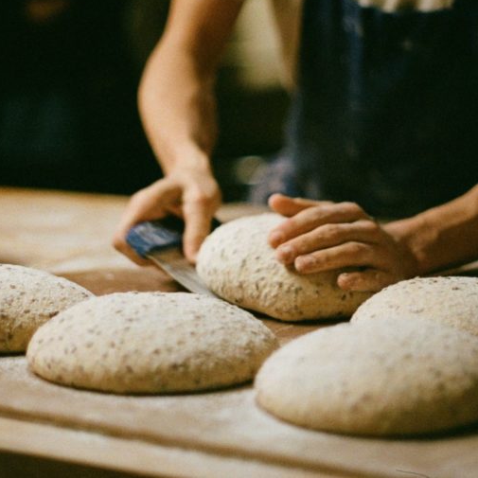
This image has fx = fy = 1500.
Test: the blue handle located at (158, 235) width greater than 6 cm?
No
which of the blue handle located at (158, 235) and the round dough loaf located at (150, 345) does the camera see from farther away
The more distant is the blue handle.
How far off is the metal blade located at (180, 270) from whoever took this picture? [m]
I'd estimate 1.518 m.
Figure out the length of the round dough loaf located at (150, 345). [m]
Probably 0.205 m.
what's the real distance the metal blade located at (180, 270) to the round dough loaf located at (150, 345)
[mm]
297 mm
